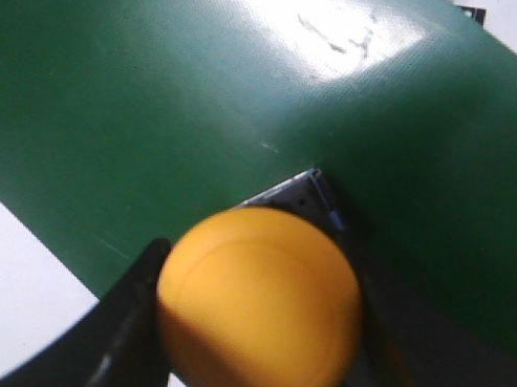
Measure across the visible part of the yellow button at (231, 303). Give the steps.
Actual size: about 3.4 cm
Edge pixels: (159, 303), (361, 303)
Apparent size = 361 - 159 = 202 px
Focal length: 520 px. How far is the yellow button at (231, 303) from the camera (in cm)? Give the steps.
Depth = focal length * actual size / apparent size = 520 * 3.4 / 202 = 8.8 cm
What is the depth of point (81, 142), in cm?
18.1
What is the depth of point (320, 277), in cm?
8.8
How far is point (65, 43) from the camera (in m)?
0.18
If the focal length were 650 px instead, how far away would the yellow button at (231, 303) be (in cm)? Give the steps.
Depth = focal length * actual size / apparent size = 650 * 3.4 / 202 = 10.9 cm
